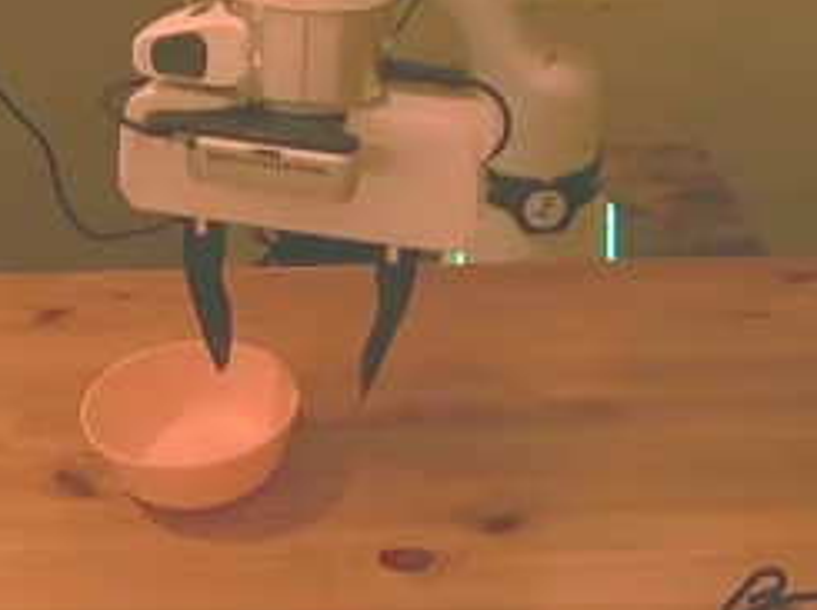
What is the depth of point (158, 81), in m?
0.68
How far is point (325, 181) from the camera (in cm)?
69.5
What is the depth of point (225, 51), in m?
0.66
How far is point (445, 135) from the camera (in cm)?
66.7
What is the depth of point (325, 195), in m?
0.70
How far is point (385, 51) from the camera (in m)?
0.67
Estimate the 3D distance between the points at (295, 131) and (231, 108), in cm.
3.7
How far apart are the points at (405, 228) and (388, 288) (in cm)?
4.1
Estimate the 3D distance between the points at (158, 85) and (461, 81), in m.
0.16
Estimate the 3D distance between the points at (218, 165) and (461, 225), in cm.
13.4
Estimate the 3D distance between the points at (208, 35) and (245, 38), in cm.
2.1
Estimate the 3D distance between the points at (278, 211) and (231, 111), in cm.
6.0
